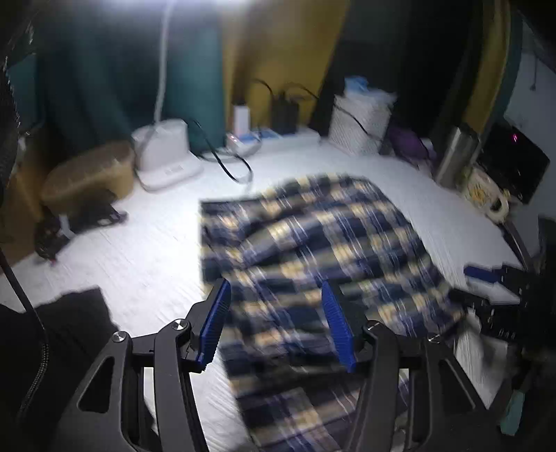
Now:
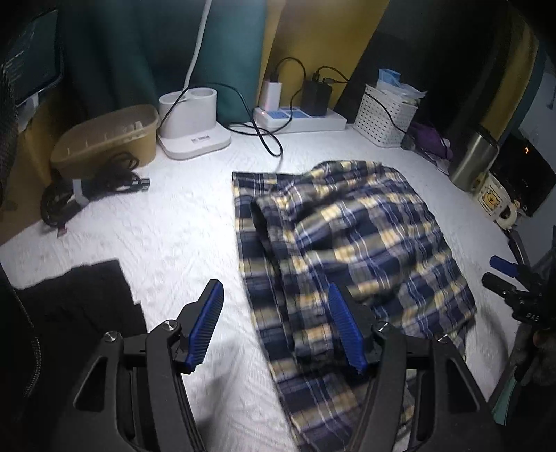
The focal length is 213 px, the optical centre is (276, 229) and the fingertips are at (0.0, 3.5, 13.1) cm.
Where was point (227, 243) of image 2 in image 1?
[193, 269]
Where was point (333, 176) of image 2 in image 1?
[287, 193]
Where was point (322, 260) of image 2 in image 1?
[266, 276]
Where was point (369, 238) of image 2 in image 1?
[322, 253]
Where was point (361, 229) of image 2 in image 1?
[313, 244]
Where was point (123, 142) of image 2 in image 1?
[102, 178]
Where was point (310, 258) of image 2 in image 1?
[254, 275]
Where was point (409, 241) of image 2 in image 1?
[372, 254]
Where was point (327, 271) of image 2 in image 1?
[272, 286]
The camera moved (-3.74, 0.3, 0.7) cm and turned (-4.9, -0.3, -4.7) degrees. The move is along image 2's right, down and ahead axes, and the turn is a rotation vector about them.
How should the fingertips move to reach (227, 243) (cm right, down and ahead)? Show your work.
Same point in image 1: (193, 269)
Lens distortion: too large to triangulate
Estimated depth ≈ 18.9 cm
Right of the camera = (x − centre x) × depth / focal length = (227 − 276) × 18.9 / 213 = -4.3 cm
Down from the camera = (y − centre y) × depth / focal length = (243 − 229) × 18.9 / 213 = 1.2 cm
From the fingertips = (right, down, depth) − fingertips = (-4.3, 1.2, 18.9) − (0.0, 3.5, 13.1) = (-4.3, -2.3, 5.8) cm
Between the fingers? no
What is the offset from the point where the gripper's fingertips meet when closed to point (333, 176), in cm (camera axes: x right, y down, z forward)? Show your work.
Same point in image 1: (287, 193)
Lens distortion: too large to triangulate
Estimated depth ≈ 20.1 cm
Right of the camera ≈ 5.7 cm
Down from the camera ≈ -5.2 cm
From the fingertips = (right, down, depth) − fingertips = (5.7, -5.2, 20.1) − (0.0, 3.5, 13.1) = (5.7, -8.7, 7.0) cm
Between the fingers? no
